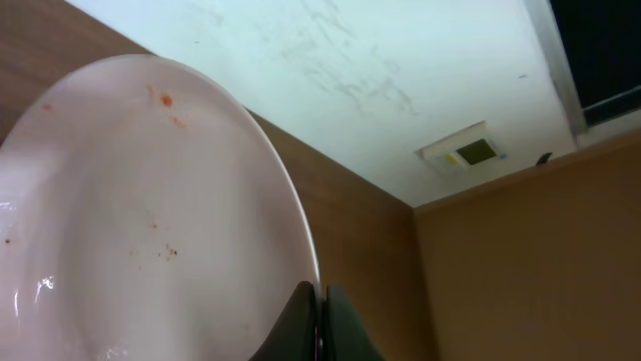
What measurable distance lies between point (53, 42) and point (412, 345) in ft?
2.309

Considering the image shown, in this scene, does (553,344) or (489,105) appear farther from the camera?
(553,344)

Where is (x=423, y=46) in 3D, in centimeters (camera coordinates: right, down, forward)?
(13.9, -17.6, 42.7)

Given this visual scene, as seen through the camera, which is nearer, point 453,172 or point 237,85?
point 237,85

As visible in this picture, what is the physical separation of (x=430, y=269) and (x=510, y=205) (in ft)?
0.749

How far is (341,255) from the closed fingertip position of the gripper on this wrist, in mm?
474

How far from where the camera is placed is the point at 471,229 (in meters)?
0.743

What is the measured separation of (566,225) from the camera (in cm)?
62.5

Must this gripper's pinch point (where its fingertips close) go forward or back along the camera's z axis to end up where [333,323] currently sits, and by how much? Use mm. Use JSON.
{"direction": "back", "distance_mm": 27}

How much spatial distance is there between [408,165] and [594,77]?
32.9cm

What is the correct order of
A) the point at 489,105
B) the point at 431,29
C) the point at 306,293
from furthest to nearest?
1. the point at 489,105
2. the point at 431,29
3. the point at 306,293

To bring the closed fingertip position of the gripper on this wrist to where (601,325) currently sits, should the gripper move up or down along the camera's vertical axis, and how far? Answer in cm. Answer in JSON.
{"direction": "down", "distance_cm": 21.0}

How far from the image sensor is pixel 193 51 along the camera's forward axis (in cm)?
41.9

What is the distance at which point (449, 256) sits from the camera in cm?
75.1

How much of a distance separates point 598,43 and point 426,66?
24.6 centimetres

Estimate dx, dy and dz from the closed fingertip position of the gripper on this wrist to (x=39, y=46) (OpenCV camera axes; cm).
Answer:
(-27.4, -16.6, 22.3)

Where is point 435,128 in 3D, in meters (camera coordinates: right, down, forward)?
(0.210, -0.090, 0.579)

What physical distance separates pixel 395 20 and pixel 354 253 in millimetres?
381

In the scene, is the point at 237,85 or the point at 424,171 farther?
the point at 424,171

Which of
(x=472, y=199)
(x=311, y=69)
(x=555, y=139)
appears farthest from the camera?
(x=472, y=199)

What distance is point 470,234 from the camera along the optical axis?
739 millimetres

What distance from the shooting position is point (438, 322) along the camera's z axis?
710mm

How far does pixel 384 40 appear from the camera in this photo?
417 mm

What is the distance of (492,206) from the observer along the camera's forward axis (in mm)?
732

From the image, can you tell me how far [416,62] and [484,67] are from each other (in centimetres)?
10.2

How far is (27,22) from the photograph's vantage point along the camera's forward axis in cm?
31.7

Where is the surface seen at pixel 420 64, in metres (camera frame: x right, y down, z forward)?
(0.143, -0.160, 0.452)
